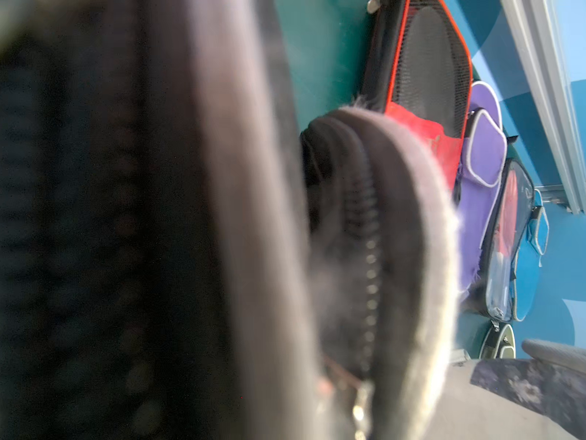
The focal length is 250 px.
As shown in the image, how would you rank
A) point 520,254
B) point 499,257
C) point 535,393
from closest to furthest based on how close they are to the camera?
point 535,393 < point 499,257 < point 520,254

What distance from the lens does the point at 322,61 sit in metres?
0.203

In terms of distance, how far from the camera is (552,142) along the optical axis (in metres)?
0.479

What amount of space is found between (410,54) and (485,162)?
243 mm

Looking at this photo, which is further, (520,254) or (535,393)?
(520,254)

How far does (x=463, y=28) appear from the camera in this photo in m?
0.337

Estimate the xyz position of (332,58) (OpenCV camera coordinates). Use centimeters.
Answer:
(3.1, -12.2, 21.0)

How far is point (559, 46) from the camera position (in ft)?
1.083

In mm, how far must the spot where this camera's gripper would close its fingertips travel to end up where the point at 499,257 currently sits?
505

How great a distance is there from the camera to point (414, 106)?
0.237m

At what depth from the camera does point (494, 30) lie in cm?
33.2

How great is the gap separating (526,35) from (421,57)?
0.594ft

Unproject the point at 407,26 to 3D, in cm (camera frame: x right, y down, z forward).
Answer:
(9.4, -15.1, 22.3)

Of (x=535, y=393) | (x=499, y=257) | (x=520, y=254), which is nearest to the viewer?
(x=535, y=393)

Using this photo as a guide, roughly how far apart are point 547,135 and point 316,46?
1.631 feet

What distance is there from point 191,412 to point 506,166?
0.575m

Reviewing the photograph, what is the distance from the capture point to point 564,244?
661 mm

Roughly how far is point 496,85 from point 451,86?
0.195 metres

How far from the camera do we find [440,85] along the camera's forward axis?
26.7 cm

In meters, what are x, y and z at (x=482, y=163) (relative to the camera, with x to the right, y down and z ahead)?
(0.267, -0.074, 0.378)

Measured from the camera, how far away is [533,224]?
555mm

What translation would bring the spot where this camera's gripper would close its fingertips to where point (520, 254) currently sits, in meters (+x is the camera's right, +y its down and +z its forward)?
(0.463, 0.010, 0.439)

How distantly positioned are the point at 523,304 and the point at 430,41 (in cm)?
58.4
